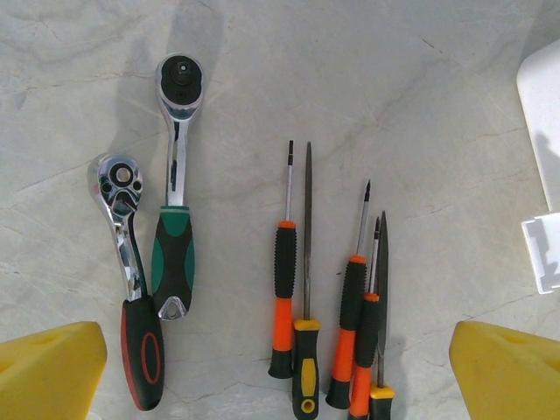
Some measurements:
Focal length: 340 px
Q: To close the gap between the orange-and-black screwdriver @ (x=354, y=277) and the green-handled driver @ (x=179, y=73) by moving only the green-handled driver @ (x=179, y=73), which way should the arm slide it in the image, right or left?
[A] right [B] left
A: A
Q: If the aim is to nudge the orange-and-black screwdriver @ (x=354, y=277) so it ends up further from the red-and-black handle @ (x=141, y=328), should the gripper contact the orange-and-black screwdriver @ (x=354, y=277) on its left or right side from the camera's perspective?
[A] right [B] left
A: B
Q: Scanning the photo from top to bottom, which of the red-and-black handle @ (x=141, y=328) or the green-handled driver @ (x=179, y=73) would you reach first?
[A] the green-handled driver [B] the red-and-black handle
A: A
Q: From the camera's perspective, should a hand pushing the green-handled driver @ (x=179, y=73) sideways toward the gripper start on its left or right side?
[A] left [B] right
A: A
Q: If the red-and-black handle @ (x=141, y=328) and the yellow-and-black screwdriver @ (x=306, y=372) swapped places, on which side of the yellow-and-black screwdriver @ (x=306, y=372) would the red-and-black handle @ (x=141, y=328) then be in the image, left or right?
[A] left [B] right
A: B
